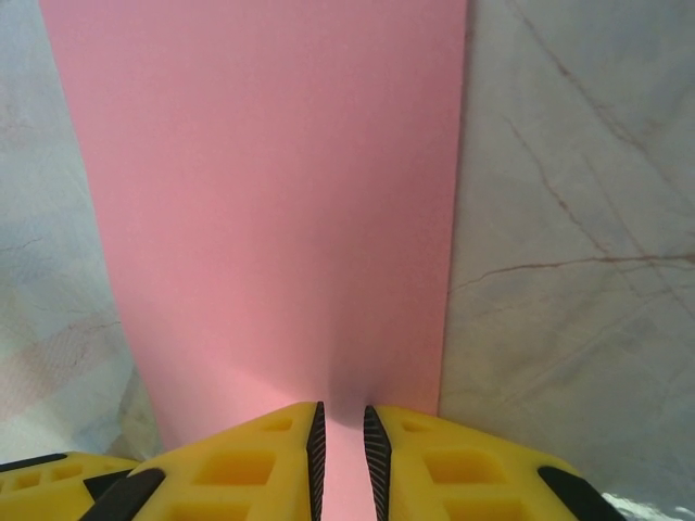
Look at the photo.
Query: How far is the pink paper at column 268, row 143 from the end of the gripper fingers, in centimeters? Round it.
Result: 6
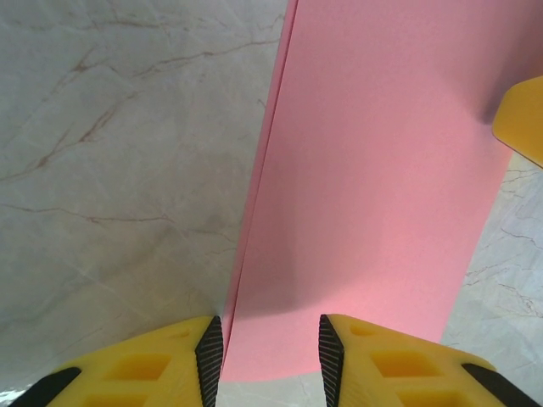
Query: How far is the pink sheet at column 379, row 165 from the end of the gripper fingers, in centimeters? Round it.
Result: 6
